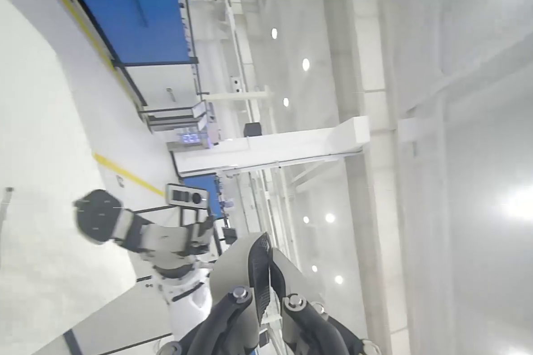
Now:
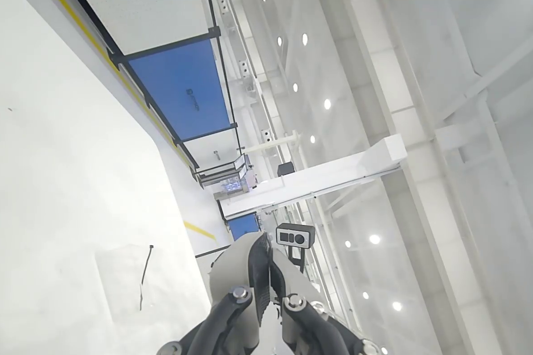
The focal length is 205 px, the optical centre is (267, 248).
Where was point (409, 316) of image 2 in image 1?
[347, 288]
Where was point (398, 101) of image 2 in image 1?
[372, 80]
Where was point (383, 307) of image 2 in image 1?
[327, 280]
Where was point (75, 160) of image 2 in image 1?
out of view
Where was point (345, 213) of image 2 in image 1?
[307, 189]
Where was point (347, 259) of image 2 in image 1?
[303, 234]
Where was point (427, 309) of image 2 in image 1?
[360, 284]
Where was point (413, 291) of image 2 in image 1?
[351, 267]
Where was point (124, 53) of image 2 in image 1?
out of view
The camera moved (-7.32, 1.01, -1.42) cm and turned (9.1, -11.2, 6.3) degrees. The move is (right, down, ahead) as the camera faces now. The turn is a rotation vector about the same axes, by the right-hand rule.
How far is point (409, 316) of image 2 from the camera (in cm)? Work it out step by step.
In image 1: (347, 288)
Lens distortion: small
With the camera's turn undone = (347, 288) rotated by (-9.1, 11.2, -6.3) degrees = (409, 317)
Disparity in y = 317 − 316 = 1 px, too small to triangulate
Depth ≈ 336.9 cm
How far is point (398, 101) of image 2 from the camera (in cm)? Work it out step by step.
In image 1: (372, 80)
Lens distortion: small
With the camera's turn undone = (372, 80) rotated by (-9.1, 11.2, -6.3) degrees = (394, 102)
Disparity in x = 394 − 398 = -4 px, too small to triangulate
Depth ≈ 259.5 cm
